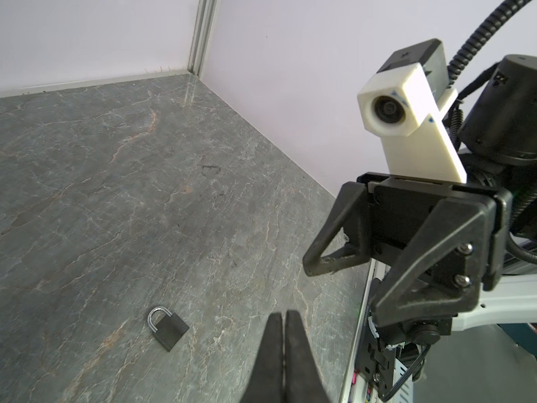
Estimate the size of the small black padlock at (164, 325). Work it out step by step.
Actual size ≈ 5.2 cm
Opposite edges: (150, 311), (179, 339)
Apparent size = √((179 - 150)² + (339 - 311)²) = 40 px
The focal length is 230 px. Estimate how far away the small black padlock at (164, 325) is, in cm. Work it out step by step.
Distance = focal length · actual size / apparent size = 230 · 5.2 / 40 = 29.9 cm
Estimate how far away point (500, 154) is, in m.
0.168
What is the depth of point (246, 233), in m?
0.443
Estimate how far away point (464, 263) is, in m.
0.132
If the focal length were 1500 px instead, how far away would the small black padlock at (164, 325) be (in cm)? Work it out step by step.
Distance = focal length · actual size / apparent size = 1500 · 5.2 / 40 = 195.0 cm
